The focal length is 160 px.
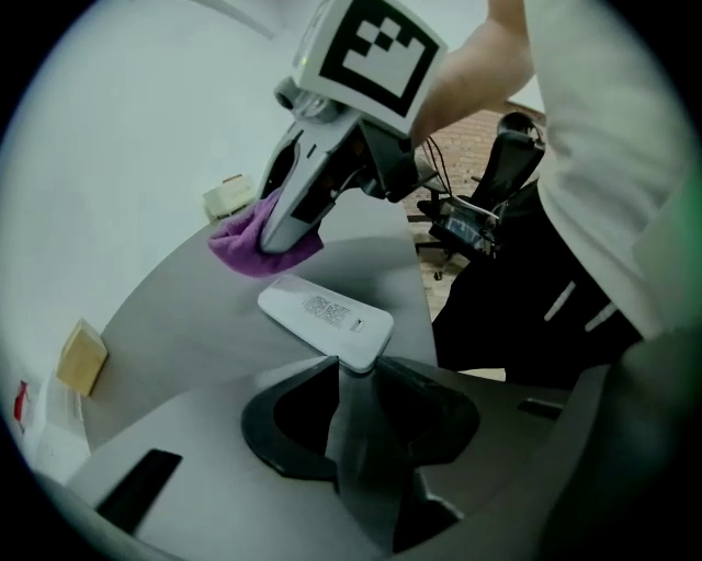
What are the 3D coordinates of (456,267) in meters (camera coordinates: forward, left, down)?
(1.207, -0.826, -0.077)

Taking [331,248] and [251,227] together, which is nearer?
[251,227]

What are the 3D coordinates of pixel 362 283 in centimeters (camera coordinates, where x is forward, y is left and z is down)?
(17.8, -0.9, 0.6)

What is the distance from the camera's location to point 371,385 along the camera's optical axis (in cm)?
10.2

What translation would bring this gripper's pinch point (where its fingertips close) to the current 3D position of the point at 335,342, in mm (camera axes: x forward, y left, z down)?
(8, 22, -5)

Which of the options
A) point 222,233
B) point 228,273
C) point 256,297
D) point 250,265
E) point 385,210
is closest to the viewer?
point 222,233

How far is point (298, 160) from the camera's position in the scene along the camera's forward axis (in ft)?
0.307

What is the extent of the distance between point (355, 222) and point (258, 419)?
0.300 m

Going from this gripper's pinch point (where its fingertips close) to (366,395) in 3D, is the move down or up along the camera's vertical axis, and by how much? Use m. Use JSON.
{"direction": "down", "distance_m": 0.026}

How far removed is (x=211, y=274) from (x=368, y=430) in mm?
331

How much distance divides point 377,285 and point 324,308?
63 mm

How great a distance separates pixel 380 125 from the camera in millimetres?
66

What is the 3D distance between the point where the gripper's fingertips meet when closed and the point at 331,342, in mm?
27

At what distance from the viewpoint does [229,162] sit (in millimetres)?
619

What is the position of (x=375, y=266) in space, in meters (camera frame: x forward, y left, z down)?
(0.197, -0.026, -0.013)

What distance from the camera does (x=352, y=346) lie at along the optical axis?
0.113m

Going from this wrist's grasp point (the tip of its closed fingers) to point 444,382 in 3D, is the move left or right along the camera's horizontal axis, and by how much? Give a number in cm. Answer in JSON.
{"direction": "right", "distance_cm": 3.2}

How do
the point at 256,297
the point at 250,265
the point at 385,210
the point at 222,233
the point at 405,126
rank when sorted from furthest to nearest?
the point at 385,210, the point at 256,297, the point at 250,265, the point at 222,233, the point at 405,126

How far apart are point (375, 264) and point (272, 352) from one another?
145mm

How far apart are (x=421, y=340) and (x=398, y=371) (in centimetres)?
5.2

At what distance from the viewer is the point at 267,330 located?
0.146 m

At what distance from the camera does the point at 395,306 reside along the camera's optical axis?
0.150 metres

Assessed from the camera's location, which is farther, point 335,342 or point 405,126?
point 335,342

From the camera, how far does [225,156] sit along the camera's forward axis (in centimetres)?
58.5

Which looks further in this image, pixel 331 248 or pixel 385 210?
pixel 385 210

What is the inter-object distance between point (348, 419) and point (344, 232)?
0.822 feet

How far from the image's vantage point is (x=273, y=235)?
116 millimetres
